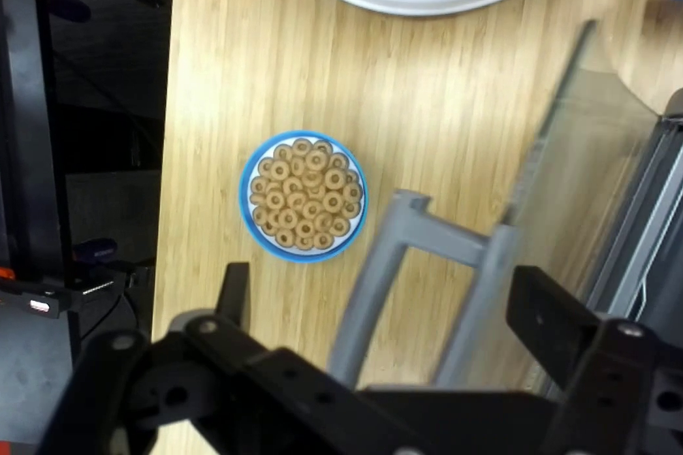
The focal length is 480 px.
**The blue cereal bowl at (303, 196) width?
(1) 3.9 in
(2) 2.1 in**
1

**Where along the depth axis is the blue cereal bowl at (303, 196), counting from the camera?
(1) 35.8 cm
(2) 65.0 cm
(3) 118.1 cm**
1

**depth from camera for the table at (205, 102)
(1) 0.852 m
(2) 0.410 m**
2

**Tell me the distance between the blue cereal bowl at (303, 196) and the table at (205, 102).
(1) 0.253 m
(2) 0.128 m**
2

